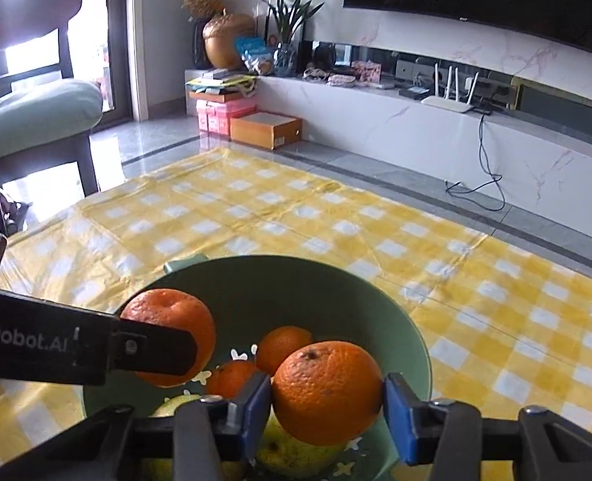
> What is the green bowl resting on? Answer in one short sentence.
The green bowl is on a yellow and white checked cloth.
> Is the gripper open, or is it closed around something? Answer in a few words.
Closed around an orange fruit.
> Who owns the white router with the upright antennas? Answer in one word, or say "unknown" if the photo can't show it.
Unknown
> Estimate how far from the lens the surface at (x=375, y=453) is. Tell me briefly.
I'd say 23.0cm.
